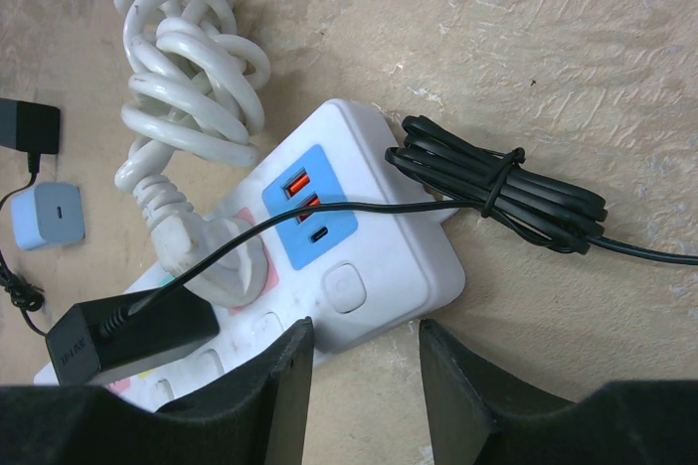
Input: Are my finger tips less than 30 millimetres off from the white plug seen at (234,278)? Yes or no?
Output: No.
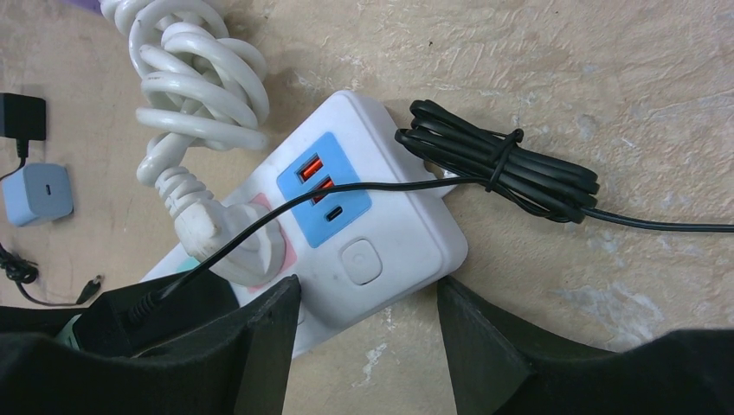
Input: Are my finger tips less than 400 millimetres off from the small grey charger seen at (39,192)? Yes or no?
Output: Yes.
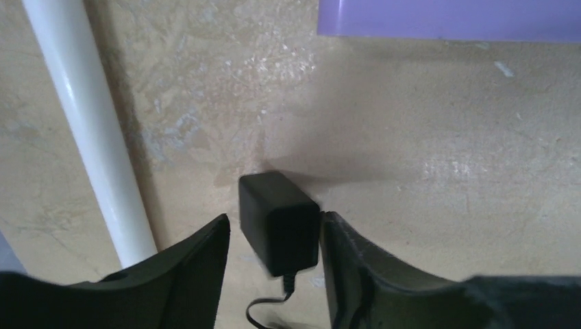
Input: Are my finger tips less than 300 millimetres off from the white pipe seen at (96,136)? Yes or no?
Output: Yes.
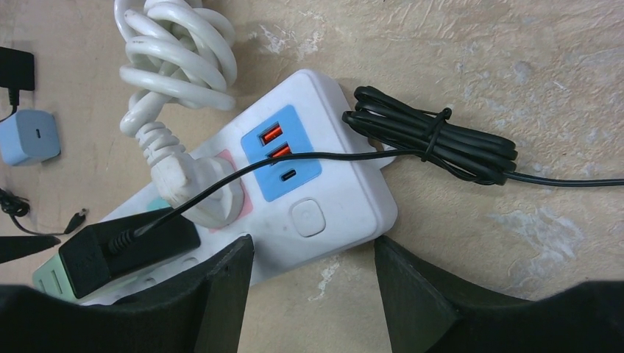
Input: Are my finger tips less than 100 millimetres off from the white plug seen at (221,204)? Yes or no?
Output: Yes.
